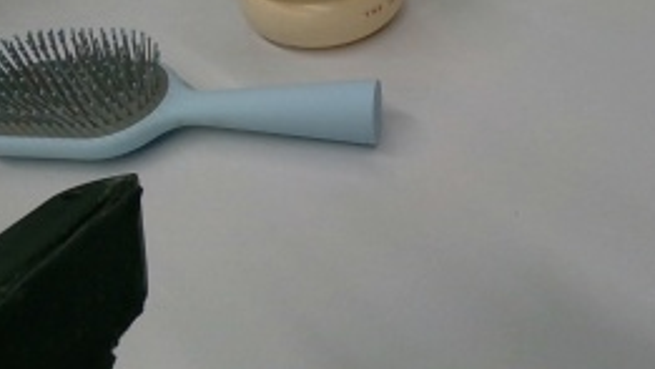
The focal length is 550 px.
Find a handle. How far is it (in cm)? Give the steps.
Position in the image: (327, 111)
Edges: (174, 112), (380, 112)
Apparent size = 380 − 174 = 206 px
Actual size ≈ 10.4 cm
Depth = focal length × actual size ÷ apparent size = 550 × 10.4 ÷ 206 = 27.8 cm
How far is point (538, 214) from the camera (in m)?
0.226
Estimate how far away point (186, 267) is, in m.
0.226
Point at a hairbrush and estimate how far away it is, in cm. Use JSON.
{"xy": [66, 94], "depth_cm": 27.6}
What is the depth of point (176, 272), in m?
0.225
